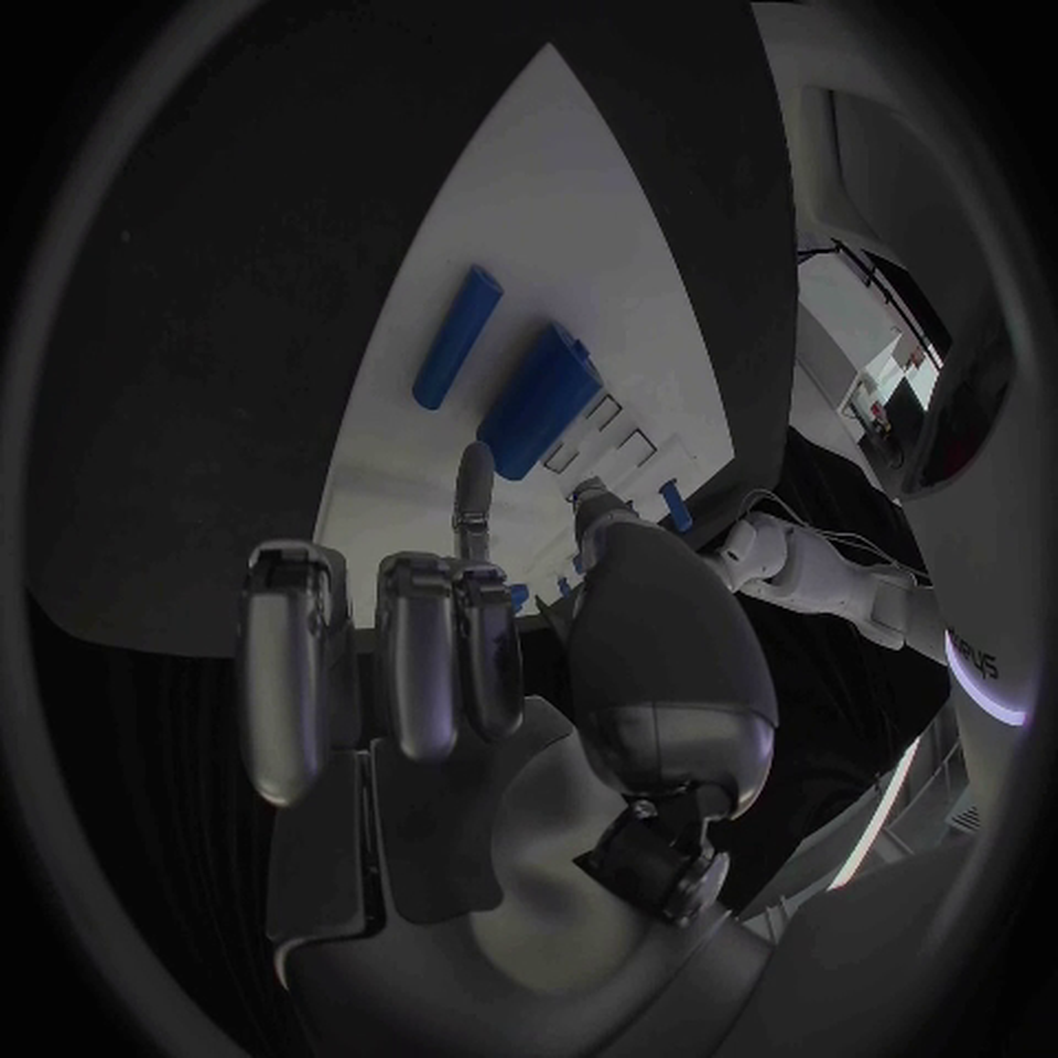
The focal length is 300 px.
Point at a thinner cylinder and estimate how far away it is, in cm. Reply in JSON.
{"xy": [457, 340], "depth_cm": 10.1}
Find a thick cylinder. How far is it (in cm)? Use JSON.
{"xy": [541, 402], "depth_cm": 12.3}
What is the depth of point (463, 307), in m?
0.095
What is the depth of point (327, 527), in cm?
16.9
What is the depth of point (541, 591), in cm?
42.2
